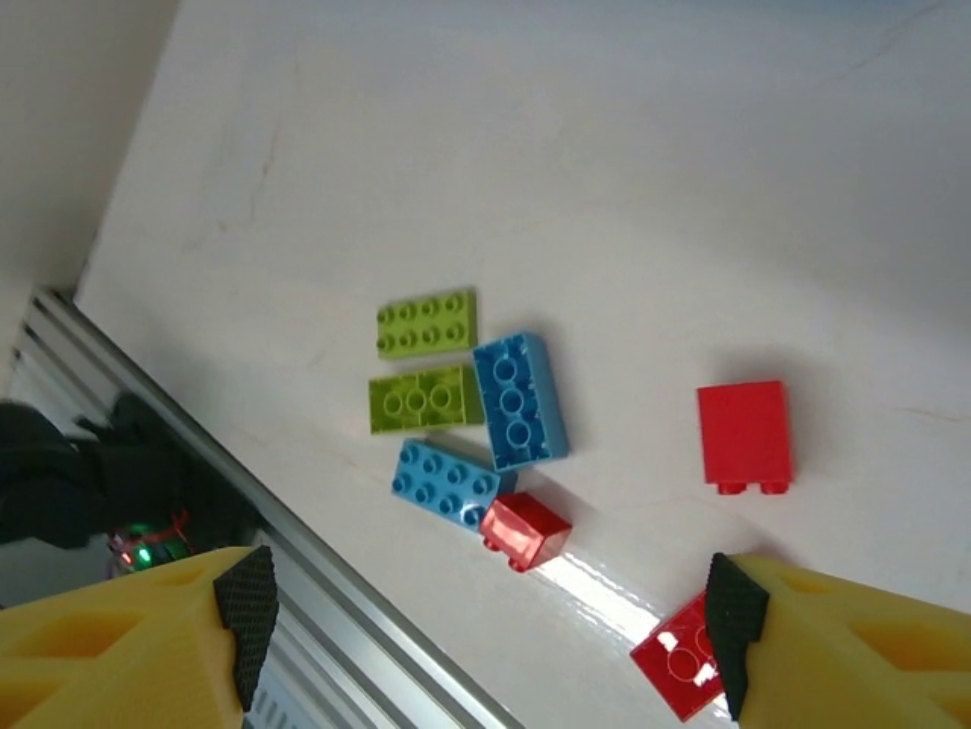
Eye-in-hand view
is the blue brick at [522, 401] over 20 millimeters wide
Yes.
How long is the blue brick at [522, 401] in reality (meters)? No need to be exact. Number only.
0.06
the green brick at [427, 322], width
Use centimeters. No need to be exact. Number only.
3
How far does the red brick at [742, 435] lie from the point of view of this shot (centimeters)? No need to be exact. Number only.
23
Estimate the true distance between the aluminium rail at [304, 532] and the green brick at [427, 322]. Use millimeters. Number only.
165
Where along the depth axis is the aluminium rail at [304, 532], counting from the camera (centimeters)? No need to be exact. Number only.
39
